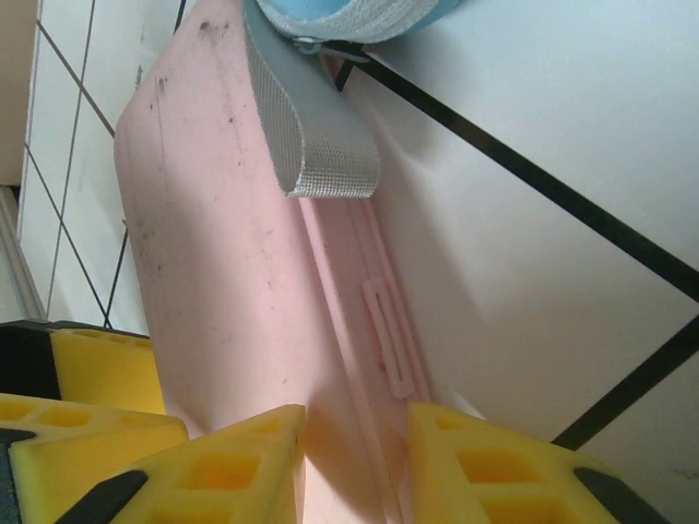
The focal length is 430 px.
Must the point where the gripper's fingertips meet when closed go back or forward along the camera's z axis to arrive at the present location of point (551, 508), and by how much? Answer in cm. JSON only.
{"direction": "back", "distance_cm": 3.6}

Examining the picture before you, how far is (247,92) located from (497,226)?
6.4cm

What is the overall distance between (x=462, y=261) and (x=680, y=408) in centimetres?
4.8

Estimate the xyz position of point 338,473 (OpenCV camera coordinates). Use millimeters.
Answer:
(-2, 44, 91)

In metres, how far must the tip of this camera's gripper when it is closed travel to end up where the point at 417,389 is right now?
0.02

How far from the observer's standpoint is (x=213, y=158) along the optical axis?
0.11 meters

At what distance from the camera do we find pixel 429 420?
3.12 inches

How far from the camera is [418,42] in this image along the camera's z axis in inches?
4.00

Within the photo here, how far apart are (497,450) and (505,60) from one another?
0.07 meters

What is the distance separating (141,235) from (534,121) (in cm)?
12.5

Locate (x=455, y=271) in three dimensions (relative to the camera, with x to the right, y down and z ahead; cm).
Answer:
(2.5, 0.1, 10.0)

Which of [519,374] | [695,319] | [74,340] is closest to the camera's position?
[695,319]

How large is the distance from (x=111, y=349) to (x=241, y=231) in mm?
104

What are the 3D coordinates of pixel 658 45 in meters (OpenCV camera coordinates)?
(0.052, -0.037, 0.071)

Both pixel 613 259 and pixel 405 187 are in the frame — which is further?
pixel 405 187

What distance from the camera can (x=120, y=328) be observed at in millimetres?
245

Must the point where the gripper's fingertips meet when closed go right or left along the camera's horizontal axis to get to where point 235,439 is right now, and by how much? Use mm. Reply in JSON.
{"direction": "left", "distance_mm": 21}

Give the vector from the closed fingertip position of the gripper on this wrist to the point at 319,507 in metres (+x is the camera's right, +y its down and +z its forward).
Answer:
(-0.009, 0.020, 0.005)

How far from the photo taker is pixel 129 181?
0.15 metres

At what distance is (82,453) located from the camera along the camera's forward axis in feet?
0.31

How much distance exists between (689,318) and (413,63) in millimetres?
78

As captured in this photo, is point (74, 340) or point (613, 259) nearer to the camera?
point (613, 259)

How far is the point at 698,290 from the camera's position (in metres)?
0.07

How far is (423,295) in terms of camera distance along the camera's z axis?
4.20 inches

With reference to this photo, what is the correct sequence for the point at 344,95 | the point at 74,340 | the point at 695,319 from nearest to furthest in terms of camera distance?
the point at 695,319, the point at 344,95, the point at 74,340

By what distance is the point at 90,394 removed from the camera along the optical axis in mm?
169

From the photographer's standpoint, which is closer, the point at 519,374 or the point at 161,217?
the point at 519,374
